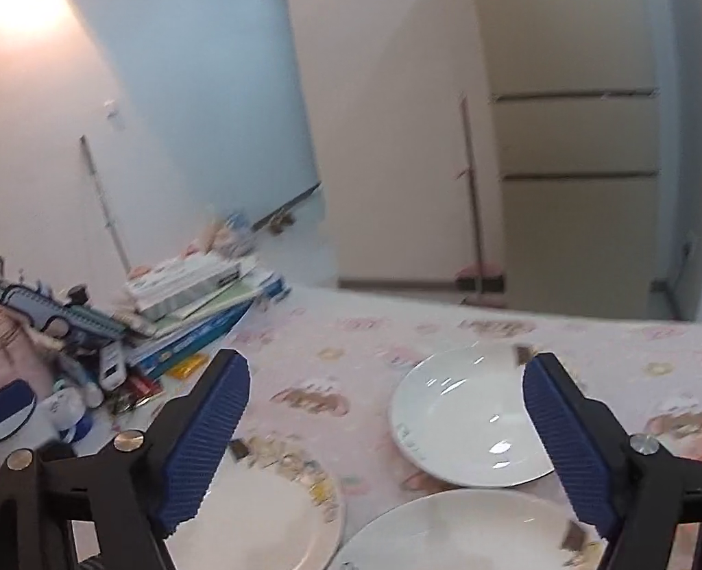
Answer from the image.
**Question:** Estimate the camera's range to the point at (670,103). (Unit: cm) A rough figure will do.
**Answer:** Somewhere near 123 cm.

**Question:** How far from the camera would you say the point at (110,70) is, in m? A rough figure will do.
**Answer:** That's 2.05 m.

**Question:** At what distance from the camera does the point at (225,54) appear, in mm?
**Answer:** About 2886 mm.

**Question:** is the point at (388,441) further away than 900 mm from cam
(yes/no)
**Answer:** No.

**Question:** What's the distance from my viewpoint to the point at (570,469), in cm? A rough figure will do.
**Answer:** 8 cm, roughly.

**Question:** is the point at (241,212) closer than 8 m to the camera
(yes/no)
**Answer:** Yes.

